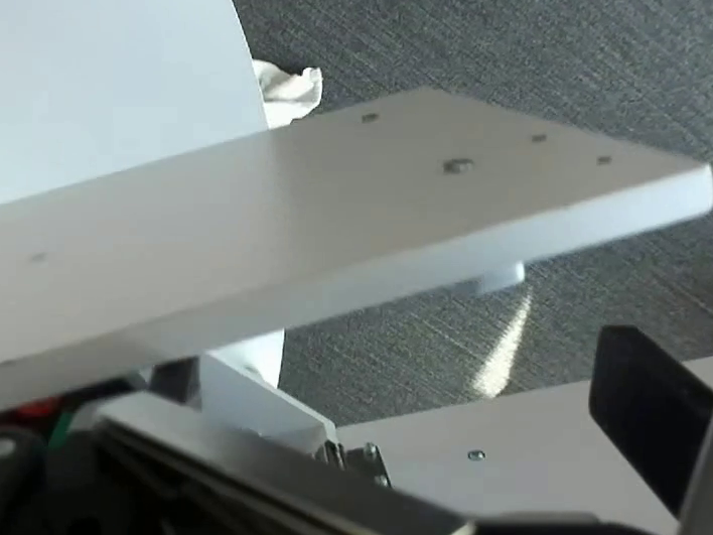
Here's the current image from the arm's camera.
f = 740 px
From the viewpoint of this photo, the surface at (460, 313) is one hundred thirty-nine centimetres away.
From the viewpoint of this photo, the surface at (344, 390) is one hundred forty centimetres away.
From the viewpoint of this photo, the surface at (244, 5) is one hundred fifteen centimetres away.
From the viewpoint of this photo, the surface at (609, 127) is one hundred thirty-two centimetres away.
From the viewpoint of this photo, the surface at (451, 330) is one hundred forty centimetres away.
From the viewpoint of this photo, the surface at (448, 355) is one hundred forty-one centimetres away.
As the crow flies, the surface at (244, 5) to the surface at (448, 355) is seventy-two centimetres.
The surface at (263, 43) appears at a camera distance of one hundred seventeen centimetres.
